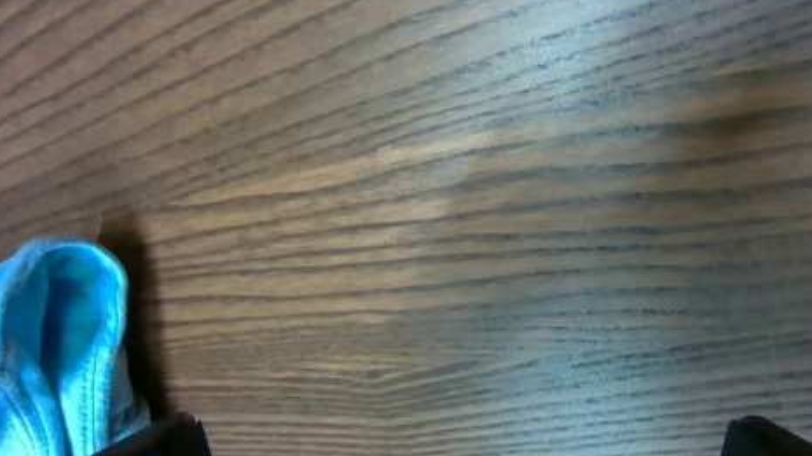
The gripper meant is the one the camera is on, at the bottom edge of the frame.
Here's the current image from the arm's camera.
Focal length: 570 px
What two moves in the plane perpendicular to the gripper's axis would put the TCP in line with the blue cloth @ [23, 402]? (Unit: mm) left 148 millimeters, down 58 millimeters
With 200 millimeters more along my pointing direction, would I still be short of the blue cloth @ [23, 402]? no
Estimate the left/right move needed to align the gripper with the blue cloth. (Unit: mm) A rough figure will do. left 148 millimeters
